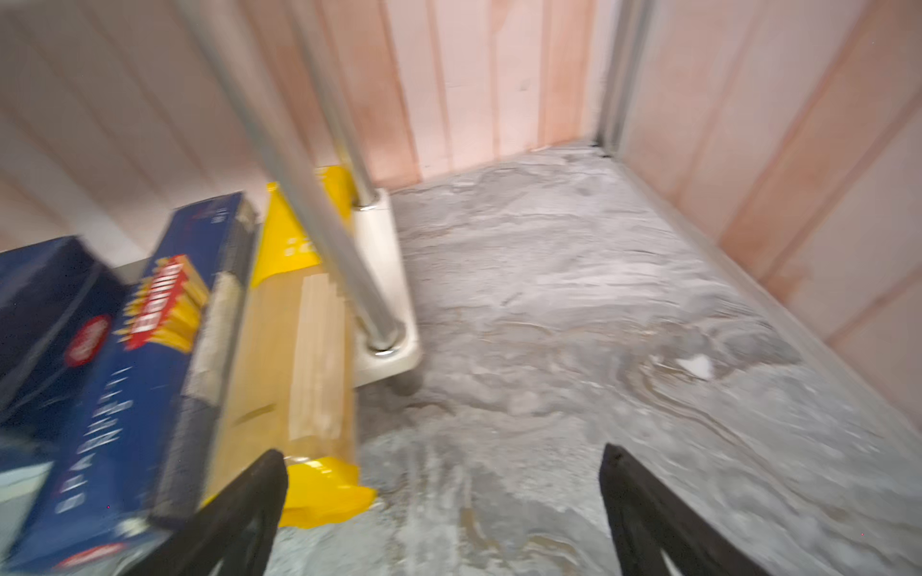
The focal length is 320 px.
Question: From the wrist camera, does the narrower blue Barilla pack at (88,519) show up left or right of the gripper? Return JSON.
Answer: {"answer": "left"}

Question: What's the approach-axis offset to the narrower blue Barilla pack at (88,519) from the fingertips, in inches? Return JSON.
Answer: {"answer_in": 0.9}

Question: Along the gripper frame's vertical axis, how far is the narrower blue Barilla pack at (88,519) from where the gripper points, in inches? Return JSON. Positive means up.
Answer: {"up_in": -2.6}

